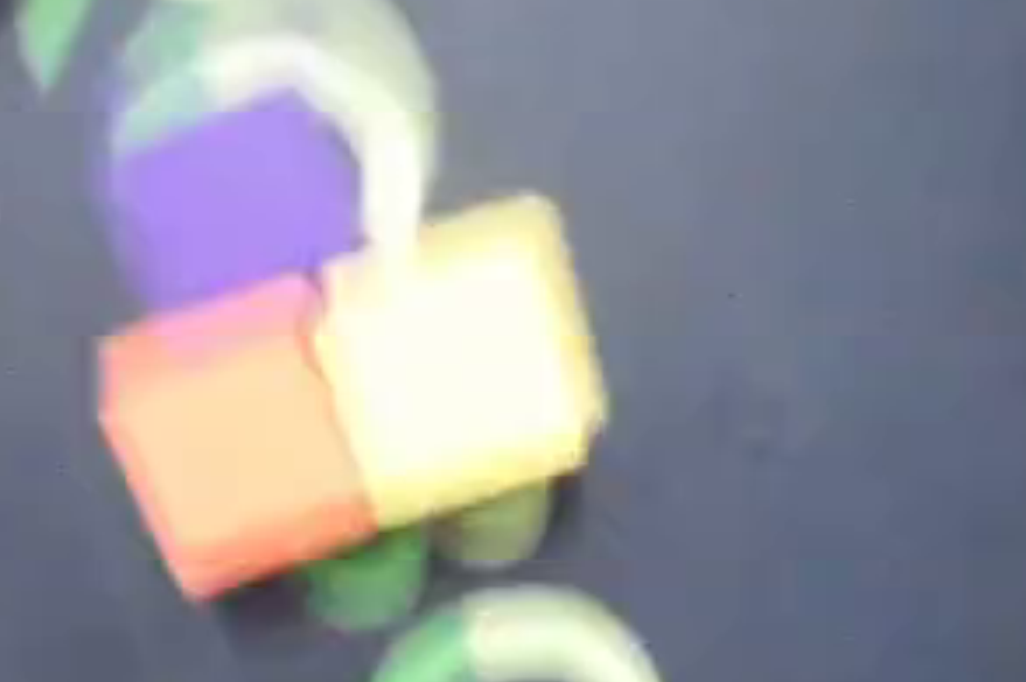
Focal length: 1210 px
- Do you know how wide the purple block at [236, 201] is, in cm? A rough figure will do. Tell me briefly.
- Measured across, the purple block at [236, 201] comes to 2 cm.
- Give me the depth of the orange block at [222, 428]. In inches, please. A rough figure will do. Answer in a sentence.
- The orange block at [222, 428] appears at a camera distance of 5 in.
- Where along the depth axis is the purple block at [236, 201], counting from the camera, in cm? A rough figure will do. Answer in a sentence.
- Seen from the camera, the purple block at [236, 201] lies at a depth of 14 cm.
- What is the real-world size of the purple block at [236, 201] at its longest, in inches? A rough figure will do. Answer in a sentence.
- The true length of the purple block at [236, 201], not its pixel size, is 1 in.
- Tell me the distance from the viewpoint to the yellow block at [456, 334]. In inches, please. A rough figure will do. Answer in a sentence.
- The range from the camera to the yellow block at [456, 334] is 5 in.
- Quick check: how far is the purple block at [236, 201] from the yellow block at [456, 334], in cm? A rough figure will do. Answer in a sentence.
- Measured in 3D, the distance from the purple block at [236, 201] to the yellow block at [456, 334] is 4 cm.
